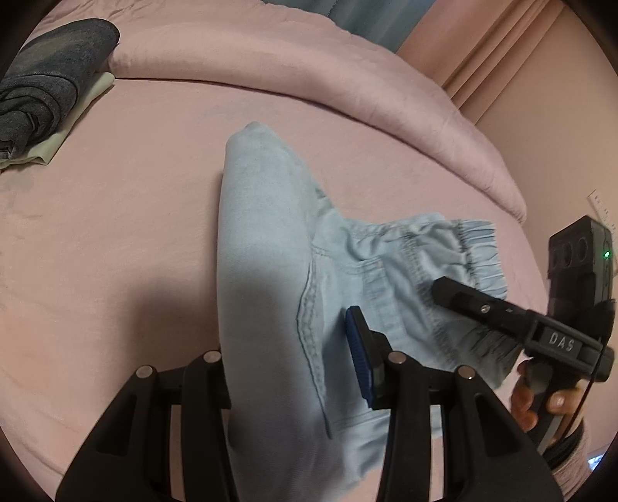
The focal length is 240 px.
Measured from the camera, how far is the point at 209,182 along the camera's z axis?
0.580 ft

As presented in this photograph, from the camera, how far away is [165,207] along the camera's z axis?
0.150 m

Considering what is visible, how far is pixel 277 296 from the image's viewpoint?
84 mm

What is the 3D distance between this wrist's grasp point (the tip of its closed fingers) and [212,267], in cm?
6.9

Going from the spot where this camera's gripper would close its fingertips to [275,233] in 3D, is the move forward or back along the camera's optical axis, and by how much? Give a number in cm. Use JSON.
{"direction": "back", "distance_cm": 3.5}

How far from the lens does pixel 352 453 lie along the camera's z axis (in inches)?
3.28

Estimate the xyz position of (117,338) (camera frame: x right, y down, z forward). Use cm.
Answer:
(-11.0, 5.0, 9.5)

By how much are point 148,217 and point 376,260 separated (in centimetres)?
15.9

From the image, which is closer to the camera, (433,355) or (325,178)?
(433,355)

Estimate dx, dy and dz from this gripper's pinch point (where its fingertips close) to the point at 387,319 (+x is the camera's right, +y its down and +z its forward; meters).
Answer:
(0.046, 0.006, 0.002)

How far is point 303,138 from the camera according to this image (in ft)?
0.859

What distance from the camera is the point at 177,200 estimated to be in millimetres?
156

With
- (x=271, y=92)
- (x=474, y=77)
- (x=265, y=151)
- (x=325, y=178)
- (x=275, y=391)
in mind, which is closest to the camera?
(x=275, y=391)

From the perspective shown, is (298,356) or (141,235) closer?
(298,356)

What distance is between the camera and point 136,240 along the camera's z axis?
0.128 m

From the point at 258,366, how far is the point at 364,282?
0.088 metres

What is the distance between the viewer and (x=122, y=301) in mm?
107

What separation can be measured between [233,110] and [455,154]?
427mm

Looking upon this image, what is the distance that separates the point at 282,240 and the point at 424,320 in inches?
3.91

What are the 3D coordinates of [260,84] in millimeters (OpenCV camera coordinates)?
(-72, -236, 273)

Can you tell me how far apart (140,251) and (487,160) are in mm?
674

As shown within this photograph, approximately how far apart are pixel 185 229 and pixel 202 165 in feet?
0.228

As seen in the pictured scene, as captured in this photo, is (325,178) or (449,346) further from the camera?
(325,178)

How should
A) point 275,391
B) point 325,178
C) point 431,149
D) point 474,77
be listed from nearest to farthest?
point 275,391 < point 325,178 < point 431,149 < point 474,77

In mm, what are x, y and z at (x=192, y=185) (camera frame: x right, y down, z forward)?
(-94, -52, 169)

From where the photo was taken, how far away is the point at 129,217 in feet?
0.434

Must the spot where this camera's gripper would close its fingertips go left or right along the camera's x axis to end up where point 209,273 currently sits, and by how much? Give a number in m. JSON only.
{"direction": "left", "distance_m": 0.064}
